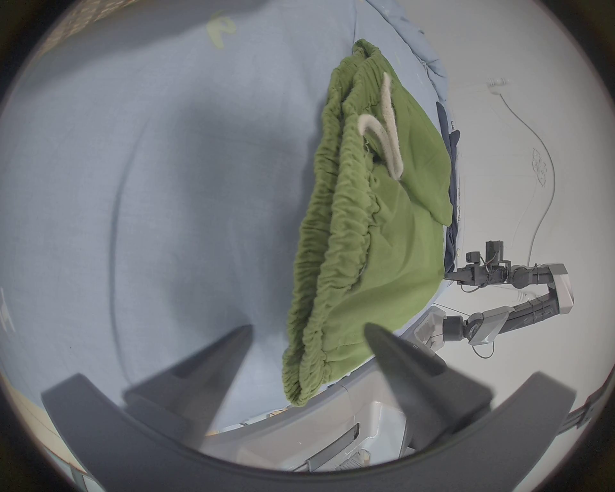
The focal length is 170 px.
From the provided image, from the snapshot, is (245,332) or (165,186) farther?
(245,332)

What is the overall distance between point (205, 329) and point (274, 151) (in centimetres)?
10.6

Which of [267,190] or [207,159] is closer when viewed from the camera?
[207,159]

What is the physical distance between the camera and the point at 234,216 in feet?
0.261

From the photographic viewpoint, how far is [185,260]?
66 mm

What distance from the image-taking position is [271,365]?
0.102 metres

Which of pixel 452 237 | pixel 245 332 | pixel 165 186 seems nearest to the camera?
pixel 165 186

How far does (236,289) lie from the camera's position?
0.273 ft

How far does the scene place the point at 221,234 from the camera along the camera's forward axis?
76 millimetres

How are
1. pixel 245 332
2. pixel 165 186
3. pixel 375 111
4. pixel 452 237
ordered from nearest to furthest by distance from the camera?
pixel 165 186, pixel 245 332, pixel 375 111, pixel 452 237

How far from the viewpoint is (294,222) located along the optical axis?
10.3cm

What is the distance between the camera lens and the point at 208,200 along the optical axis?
2.78 inches

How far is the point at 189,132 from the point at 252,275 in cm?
8.2

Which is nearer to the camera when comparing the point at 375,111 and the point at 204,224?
the point at 204,224

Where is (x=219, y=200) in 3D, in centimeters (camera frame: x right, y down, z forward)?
(-4.4, -2.2, 7.4)

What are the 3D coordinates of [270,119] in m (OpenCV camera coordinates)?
(-0.023, -0.076, 0.084)

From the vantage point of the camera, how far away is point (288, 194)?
98 mm

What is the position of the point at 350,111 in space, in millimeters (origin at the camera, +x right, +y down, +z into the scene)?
(28, -89, 89)

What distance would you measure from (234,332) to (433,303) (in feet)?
2.215

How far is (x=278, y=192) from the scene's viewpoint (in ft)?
0.308

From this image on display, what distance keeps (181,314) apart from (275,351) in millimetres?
68

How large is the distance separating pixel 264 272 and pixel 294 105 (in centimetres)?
11.2

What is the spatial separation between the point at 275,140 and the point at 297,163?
0.065 feet
